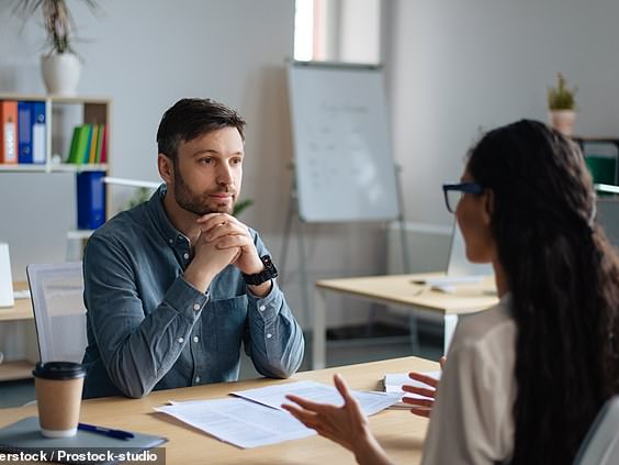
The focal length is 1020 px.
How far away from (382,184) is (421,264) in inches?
24.0

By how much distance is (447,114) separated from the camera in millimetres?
6689

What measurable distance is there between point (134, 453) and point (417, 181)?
5.41 m

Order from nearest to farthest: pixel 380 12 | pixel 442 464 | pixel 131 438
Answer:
pixel 442 464 → pixel 131 438 → pixel 380 12

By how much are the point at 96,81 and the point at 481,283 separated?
8.19 ft

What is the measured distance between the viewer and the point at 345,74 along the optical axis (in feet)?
21.4

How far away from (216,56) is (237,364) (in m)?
4.02

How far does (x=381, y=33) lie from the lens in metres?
6.99

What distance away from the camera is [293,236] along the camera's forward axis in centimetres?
658

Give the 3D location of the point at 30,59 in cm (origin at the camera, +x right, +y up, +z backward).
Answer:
(-149, 92, -541)

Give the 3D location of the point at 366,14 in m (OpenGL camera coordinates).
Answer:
(0.39, 1.49, -6.99)

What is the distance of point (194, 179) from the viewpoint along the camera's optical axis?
2.28m

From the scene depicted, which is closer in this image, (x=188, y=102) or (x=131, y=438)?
(x=131, y=438)

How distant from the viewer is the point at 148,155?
19.3ft

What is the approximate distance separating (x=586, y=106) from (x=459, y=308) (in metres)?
2.44

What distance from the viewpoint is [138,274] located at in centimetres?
223

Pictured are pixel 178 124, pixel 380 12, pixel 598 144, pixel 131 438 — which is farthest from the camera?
pixel 380 12

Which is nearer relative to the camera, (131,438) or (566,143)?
(566,143)

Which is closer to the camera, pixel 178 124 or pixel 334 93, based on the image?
pixel 178 124

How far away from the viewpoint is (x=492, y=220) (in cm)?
140

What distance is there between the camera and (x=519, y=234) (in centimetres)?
135

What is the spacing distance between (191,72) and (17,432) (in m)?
4.46

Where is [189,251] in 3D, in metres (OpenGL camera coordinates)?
(-0.28, -0.04, -2.33)
